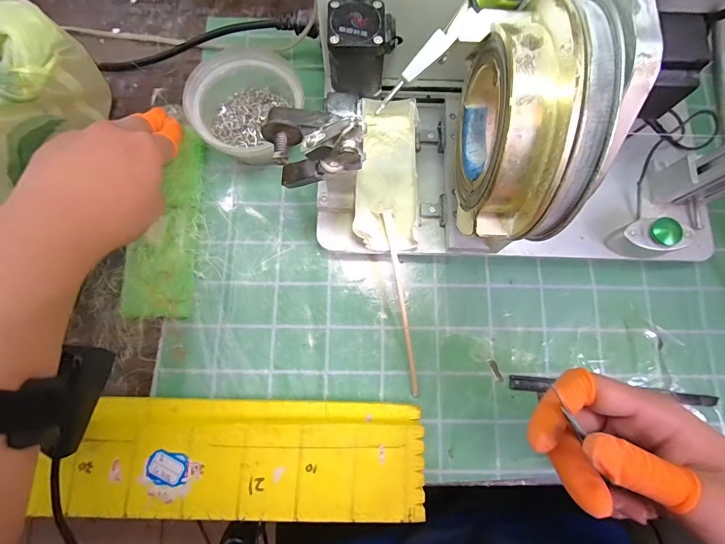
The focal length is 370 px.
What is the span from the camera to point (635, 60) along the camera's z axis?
5.78 inches

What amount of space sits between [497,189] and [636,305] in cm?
24.7

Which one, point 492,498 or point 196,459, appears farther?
point 492,498

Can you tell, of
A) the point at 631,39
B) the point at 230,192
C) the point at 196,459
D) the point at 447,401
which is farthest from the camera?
the point at 230,192

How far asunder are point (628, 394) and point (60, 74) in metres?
0.46

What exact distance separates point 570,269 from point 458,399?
6.20 inches

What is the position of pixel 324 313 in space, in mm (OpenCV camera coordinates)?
(-34, 36, 327)

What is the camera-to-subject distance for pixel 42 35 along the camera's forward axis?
0.28 m

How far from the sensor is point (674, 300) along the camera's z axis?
335 mm

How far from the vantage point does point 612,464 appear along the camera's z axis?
18.3 centimetres

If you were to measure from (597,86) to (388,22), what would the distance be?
0.572ft

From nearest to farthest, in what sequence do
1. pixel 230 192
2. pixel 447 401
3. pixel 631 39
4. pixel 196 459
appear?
pixel 631 39 → pixel 196 459 → pixel 447 401 → pixel 230 192

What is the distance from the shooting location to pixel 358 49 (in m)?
0.27

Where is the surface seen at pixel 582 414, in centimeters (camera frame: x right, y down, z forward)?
(13.6, 8.8, 22.8)

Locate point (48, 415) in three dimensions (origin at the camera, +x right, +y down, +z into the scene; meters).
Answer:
(-0.179, 0.082, 0.211)

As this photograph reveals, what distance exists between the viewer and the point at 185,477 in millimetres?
275

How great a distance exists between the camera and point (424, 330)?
327 millimetres

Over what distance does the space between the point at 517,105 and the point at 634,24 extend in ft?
0.17

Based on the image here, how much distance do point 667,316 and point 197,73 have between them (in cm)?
47.0

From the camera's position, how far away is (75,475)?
0.897ft

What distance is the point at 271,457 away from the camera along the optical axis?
0.916ft

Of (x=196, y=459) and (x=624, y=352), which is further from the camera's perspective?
(x=624, y=352)
